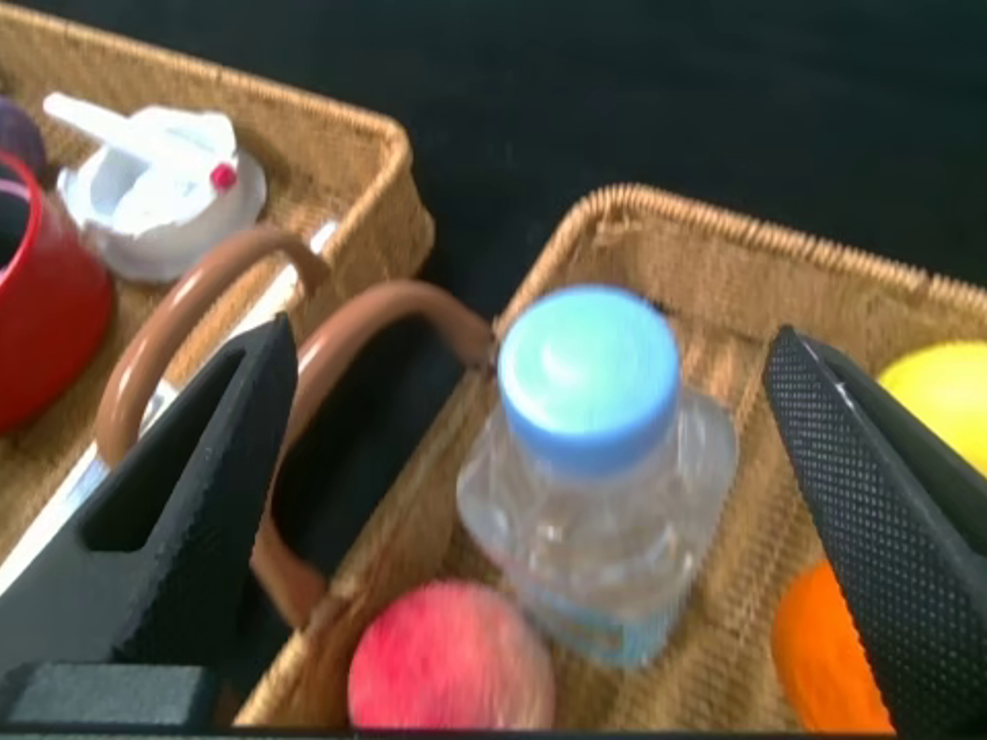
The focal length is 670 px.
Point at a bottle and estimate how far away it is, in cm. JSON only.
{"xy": [597, 473], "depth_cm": 12.1}
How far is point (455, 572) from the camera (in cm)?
27.7
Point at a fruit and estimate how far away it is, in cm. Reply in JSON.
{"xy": [451, 671], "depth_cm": 19.4}
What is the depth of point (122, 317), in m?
0.368
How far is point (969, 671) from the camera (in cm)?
7.4
